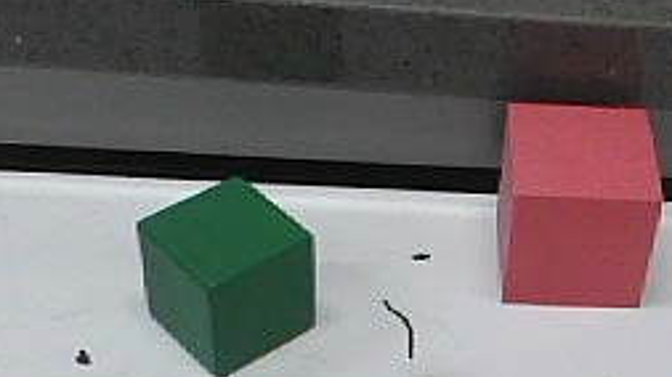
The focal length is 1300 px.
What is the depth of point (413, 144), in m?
0.582
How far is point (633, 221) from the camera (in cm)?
51.3
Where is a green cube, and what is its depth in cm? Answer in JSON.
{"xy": [227, 261], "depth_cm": 47.8}
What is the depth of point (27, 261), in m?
0.537
